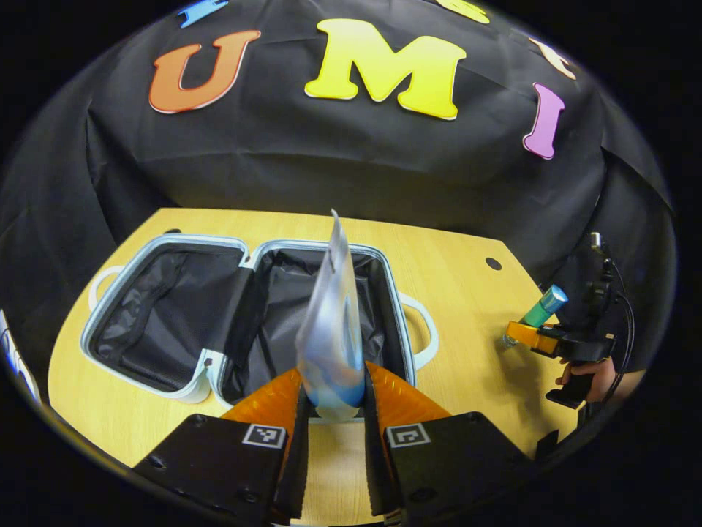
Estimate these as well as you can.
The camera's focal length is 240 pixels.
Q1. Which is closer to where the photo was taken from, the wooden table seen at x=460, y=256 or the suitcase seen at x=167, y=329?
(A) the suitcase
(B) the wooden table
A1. A

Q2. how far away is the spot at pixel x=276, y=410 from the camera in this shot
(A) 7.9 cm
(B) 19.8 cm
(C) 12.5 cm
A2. A

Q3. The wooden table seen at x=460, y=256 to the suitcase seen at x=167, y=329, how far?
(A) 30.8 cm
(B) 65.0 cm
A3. B

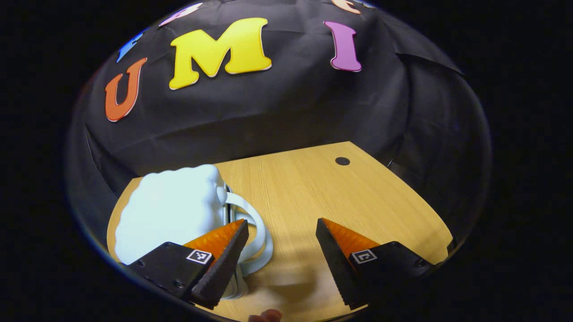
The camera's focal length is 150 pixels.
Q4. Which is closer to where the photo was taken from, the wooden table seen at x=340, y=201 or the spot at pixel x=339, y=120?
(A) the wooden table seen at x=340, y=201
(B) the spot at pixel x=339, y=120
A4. A

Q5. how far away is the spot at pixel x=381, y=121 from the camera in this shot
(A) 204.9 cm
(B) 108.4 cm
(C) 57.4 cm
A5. C

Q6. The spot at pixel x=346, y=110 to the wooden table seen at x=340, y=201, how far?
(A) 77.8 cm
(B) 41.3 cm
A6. B

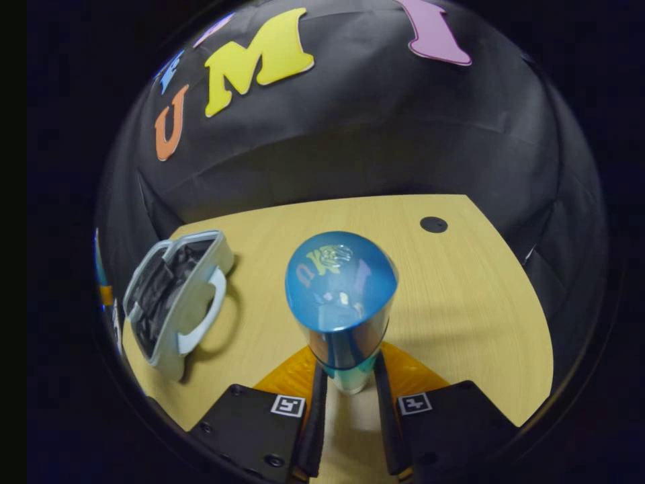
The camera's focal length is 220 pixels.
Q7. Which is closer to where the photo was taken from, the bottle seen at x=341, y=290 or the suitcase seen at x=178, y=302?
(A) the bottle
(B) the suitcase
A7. A

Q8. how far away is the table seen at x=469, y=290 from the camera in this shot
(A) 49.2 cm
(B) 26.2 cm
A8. B

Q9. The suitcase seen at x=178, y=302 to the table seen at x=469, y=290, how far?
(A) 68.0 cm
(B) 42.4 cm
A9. B

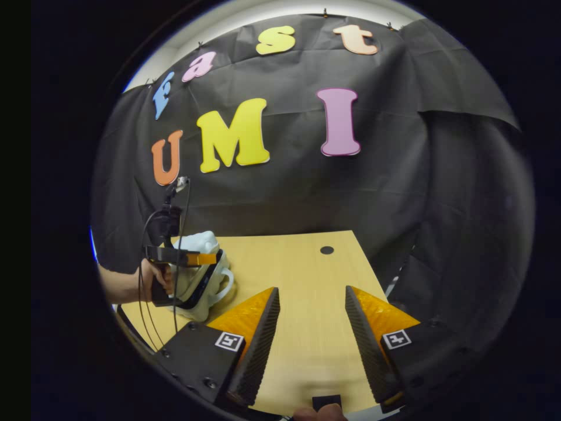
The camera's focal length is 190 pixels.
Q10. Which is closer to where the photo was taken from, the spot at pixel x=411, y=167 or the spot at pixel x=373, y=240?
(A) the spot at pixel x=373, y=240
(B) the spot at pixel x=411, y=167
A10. B

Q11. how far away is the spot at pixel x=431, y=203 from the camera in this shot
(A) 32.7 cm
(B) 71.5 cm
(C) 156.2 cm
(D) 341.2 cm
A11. B

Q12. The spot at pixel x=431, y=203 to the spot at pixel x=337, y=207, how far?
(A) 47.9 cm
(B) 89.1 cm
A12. A

